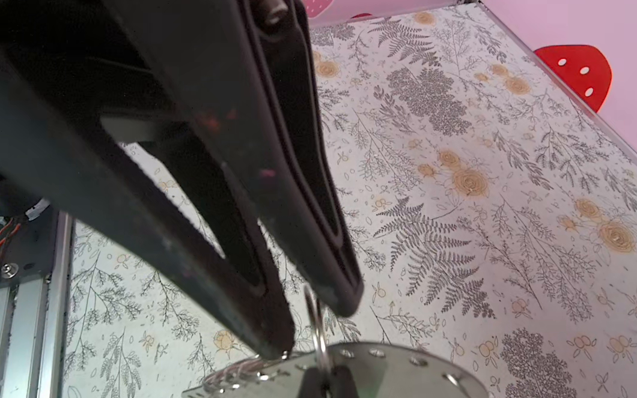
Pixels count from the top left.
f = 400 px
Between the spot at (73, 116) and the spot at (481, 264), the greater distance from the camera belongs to the spot at (481, 264).
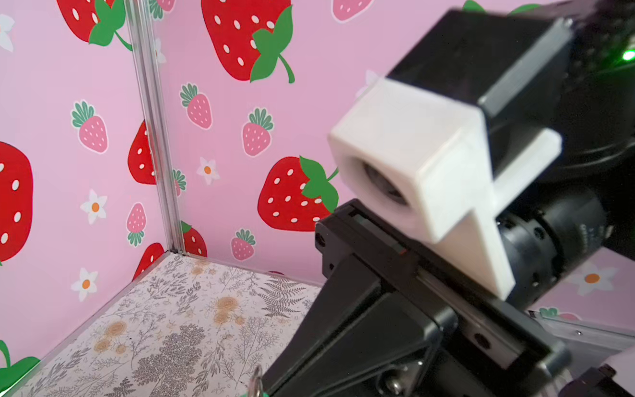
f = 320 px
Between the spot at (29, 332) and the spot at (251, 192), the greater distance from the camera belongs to the spot at (251, 192).
